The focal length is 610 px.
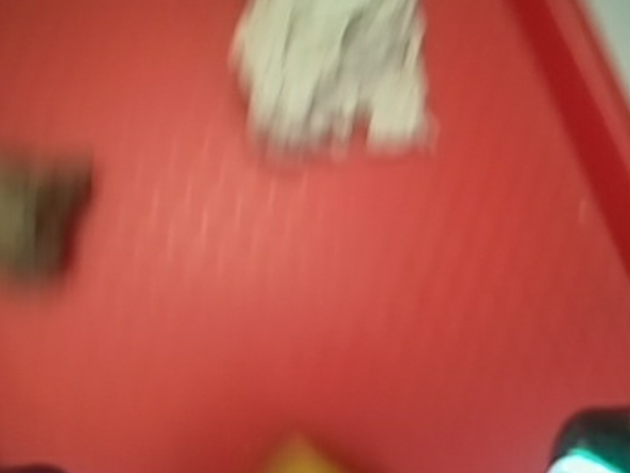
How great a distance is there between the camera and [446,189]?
201 millimetres

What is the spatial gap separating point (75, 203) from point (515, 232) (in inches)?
5.57

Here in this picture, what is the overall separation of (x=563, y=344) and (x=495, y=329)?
0.025 metres

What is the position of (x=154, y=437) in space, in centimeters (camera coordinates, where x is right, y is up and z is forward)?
(-5.1, -6.2, 18.5)

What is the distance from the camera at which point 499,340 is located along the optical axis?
197 mm

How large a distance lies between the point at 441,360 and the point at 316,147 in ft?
0.264

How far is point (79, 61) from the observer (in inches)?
7.70

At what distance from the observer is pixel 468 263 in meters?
0.199

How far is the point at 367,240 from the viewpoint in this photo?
0.646 feet

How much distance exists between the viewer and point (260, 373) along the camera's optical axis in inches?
7.45

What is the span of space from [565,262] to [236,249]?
11.1 cm

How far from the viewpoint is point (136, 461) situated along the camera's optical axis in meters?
0.183

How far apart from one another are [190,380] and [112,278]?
0.040 meters

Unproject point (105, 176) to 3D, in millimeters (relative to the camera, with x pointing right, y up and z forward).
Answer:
(-66, 19, 192)

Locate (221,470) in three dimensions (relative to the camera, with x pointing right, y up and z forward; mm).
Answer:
(-30, -73, 185)

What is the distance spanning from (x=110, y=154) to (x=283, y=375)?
0.089m

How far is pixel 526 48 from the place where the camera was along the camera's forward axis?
0.683ft

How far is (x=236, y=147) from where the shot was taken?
0.197m
